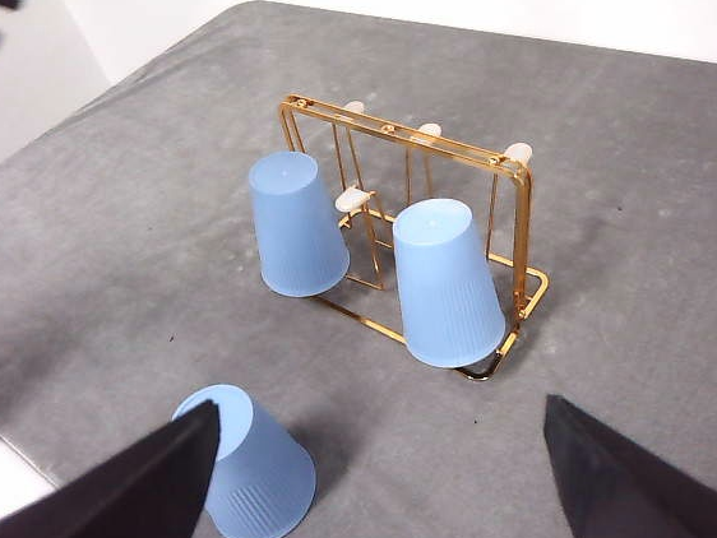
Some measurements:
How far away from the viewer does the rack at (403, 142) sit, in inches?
About 16.6 in.
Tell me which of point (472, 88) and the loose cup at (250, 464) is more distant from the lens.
Point (472, 88).
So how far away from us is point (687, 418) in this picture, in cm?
About 41.3 cm.
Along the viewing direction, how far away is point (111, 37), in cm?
About 142.0 cm.
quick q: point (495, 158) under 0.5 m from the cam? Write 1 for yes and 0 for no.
1
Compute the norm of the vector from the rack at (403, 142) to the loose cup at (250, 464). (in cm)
About 24.6 cm.
